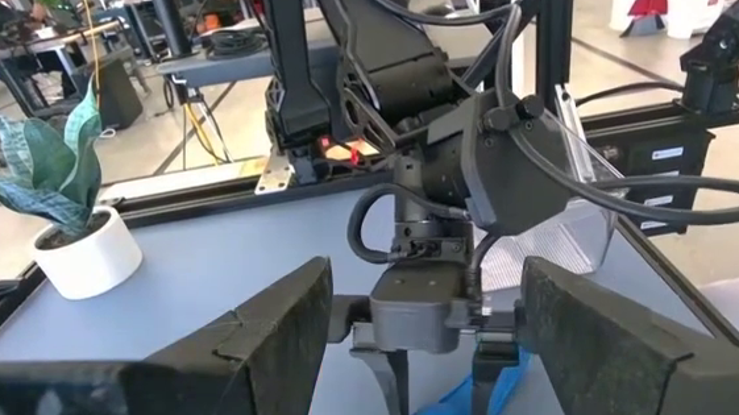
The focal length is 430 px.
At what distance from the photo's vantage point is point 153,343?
1.450 feet

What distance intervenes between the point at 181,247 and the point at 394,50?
436 mm

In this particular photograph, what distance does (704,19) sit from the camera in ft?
10.366

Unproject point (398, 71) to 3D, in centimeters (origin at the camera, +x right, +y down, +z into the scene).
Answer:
(1.9, -8.8, 27.4)

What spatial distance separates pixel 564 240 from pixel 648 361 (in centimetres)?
35.6

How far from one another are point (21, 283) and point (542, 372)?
0.607m

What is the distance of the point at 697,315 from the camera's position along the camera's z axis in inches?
13.42

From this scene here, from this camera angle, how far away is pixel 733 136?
82.23 inches

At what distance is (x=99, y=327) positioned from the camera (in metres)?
0.479

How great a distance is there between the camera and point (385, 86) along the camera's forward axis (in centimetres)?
27.0

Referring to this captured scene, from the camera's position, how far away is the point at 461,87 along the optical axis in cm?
28.1

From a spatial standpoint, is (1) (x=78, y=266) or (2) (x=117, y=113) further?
(2) (x=117, y=113)

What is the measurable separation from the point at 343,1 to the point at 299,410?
27.6 cm

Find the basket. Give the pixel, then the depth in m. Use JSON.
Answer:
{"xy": [574, 231], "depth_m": 0.372}

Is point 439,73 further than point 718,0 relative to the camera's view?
No

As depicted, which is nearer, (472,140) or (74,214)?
(472,140)

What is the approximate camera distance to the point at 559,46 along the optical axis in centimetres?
53.3

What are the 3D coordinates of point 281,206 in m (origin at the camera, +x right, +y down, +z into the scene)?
(-0.127, -0.002, 0.628)
